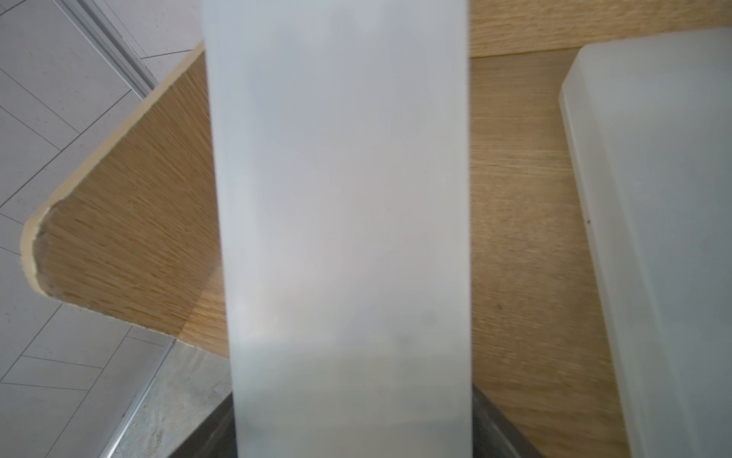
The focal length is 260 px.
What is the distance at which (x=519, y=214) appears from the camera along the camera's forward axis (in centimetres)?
13.2

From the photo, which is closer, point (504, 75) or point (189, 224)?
point (189, 224)

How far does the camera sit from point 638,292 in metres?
0.086

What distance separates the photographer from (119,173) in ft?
0.377

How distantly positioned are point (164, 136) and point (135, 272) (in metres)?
0.065

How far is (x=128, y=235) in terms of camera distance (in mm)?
122

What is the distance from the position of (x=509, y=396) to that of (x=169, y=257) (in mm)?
173

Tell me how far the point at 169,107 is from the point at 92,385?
63.4cm

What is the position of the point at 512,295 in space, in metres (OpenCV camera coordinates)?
(0.070, 0.024, 0.115)

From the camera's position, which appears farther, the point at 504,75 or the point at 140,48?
the point at 140,48

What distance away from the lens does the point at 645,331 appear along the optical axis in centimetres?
8.1

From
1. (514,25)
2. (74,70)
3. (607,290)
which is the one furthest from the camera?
(74,70)

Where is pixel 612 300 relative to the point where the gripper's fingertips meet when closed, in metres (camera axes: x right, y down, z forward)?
(0.095, -0.029, 0.000)

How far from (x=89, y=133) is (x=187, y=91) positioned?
1.537 feet

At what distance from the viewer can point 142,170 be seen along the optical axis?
0.403ft

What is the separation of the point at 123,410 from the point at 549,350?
0.769 meters

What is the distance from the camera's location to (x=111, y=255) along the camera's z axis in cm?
11.7

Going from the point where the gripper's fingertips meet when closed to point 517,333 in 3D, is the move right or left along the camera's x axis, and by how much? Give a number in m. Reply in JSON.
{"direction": "right", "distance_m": 0.067}

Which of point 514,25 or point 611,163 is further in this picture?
point 514,25

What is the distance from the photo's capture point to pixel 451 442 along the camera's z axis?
0.066 m

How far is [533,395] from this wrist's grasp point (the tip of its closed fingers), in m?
0.067

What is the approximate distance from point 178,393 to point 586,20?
0.715 meters

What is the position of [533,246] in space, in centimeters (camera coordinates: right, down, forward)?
(8.5, 0.4, 12.3)

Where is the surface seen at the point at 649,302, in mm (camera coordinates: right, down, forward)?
(93, 19, 82)

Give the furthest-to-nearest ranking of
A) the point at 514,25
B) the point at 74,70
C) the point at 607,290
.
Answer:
the point at 74,70
the point at 514,25
the point at 607,290

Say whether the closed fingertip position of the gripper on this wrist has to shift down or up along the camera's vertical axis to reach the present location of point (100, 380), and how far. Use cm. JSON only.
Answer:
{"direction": "down", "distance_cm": 20.6}

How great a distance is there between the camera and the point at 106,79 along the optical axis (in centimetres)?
43.6
